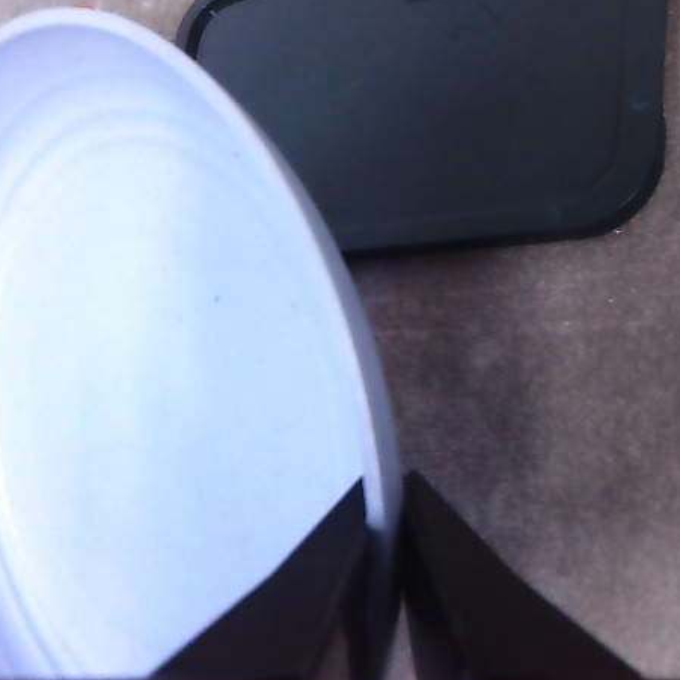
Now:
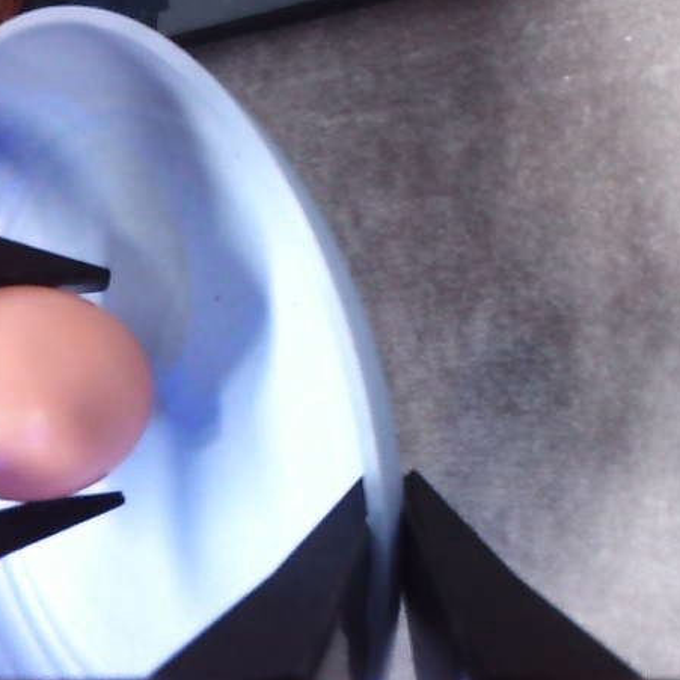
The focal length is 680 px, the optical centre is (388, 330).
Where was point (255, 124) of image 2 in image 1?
moved
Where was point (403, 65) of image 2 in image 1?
[443, 299]
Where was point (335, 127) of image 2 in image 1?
[387, 338]
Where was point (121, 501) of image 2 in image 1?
hidden
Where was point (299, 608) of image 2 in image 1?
on the gripper
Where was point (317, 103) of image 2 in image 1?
[373, 319]
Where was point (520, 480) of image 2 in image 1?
hidden
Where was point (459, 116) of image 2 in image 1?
[485, 340]
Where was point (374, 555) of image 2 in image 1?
on the gripper
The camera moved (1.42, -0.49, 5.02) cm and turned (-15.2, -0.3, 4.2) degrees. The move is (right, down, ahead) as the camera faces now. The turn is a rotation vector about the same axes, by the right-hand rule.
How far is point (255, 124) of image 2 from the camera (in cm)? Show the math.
Match in image 1: it moved, so can't triangulate
Depth by eye ≈ 10.1 cm
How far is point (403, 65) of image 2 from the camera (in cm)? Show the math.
Match in image 1: (443, 299)
Lens distortion: small
With the camera's turn undone = (443, 299) rotated by (15.2, 0.3, -4.2) degrees = (440, 107)
Shift in y = 107 - 65 = 42 px
Pixels from centre = 107 - 330 = -223 px
Depth = (focal length · move down - pixels from centre · move ahead) / shift = (680 · (-0.49) - (-223) · 5.02) / 42 = (-333.2 - (-1119.46)) / 42 = 786.26 / 42 = 18.7 cm
